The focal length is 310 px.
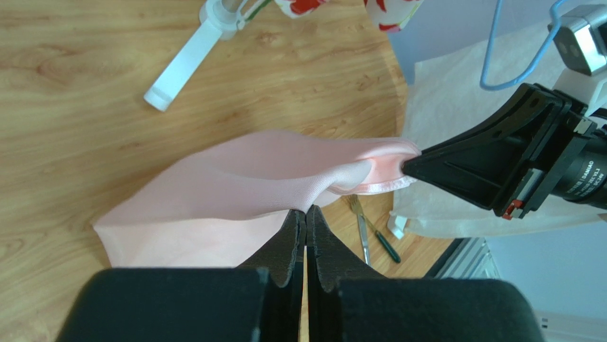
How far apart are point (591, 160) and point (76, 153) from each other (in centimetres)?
48.2

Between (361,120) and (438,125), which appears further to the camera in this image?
(361,120)

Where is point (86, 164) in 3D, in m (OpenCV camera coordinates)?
(-0.244, -0.008, 0.347)

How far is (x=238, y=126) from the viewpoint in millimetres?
469

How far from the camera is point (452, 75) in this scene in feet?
1.93

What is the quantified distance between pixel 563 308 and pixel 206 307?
1.01m

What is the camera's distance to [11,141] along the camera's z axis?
0.32m

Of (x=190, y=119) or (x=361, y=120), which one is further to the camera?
(x=361, y=120)

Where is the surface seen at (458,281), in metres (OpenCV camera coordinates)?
(0.017, 0.012, 0.032)

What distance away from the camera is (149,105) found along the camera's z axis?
399 mm

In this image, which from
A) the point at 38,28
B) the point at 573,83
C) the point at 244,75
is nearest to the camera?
the point at 573,83

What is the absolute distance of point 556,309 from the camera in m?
0.75

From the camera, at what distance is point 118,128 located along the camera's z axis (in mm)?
373

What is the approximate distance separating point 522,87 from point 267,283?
0.966 ft

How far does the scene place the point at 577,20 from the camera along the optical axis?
0.20m

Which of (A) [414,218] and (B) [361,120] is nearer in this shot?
(A) [414,218]

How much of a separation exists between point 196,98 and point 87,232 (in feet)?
0.70

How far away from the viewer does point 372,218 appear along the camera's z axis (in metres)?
0.60

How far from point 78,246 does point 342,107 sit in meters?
0.47

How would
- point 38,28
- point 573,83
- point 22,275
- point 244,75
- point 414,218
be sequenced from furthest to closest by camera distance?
point 414,218 > point 244,75 > point 38,28 > point 22,275 > point 573,83

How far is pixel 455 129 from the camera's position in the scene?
56.4cm

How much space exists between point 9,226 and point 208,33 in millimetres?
325

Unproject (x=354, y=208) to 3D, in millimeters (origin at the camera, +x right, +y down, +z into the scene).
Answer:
(94, 69, 572)
